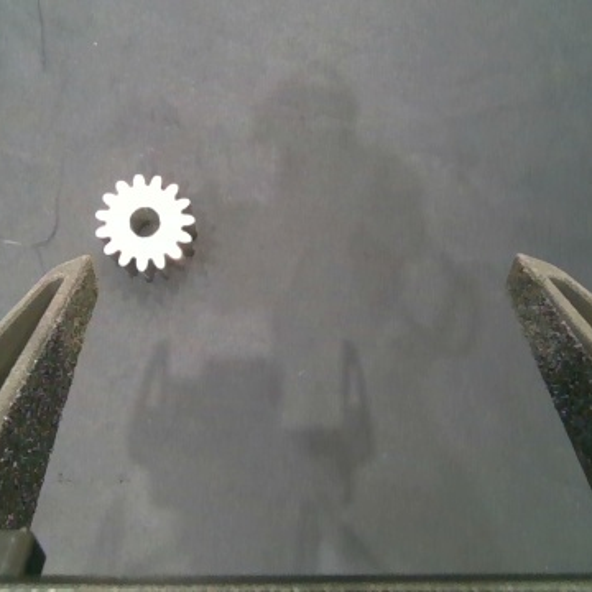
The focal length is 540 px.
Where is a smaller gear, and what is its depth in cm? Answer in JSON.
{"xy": [148, 232], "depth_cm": 29.0}
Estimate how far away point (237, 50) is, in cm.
31.7
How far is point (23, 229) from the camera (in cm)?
29.8
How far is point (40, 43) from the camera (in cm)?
31.1
